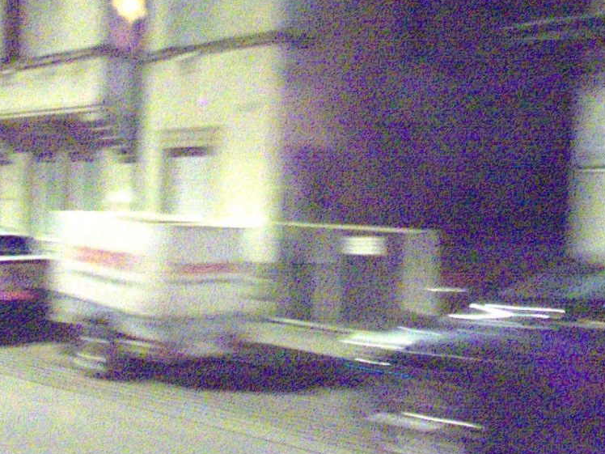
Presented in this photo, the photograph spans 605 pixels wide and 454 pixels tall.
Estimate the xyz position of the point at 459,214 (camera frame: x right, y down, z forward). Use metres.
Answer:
(3.04, -0.25, 15.48)

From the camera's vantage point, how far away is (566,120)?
17990mm

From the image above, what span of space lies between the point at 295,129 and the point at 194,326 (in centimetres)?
483

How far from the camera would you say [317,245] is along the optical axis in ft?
40.7

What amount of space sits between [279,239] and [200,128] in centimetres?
239

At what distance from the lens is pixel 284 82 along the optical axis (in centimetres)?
1179

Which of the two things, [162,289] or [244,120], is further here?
[244,120]

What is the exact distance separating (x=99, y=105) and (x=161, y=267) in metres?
6.53

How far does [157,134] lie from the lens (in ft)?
44.3

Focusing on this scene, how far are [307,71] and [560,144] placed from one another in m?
8.08

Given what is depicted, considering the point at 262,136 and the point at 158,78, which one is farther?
the point at 158,78

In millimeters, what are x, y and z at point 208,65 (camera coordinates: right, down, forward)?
(-1483, -2483, 12680)

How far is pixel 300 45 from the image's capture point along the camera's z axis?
470 inches

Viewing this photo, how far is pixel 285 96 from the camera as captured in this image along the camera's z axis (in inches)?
464

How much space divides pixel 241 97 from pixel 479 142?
241 inches

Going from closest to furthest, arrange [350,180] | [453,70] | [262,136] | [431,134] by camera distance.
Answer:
[262,136], [350,180], [431,134], [453,70]

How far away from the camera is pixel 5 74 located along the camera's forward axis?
50.3 ft

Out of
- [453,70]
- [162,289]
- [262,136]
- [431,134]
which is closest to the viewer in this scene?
[162,289]

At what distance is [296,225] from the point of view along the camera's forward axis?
12083 millimetres

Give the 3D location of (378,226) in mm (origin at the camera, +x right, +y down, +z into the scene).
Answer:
(1293, -23, 13608)

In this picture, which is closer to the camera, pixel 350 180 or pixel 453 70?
pixel 350 180

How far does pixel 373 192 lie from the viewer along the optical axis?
13440 mm

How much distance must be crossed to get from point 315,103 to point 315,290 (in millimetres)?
2758
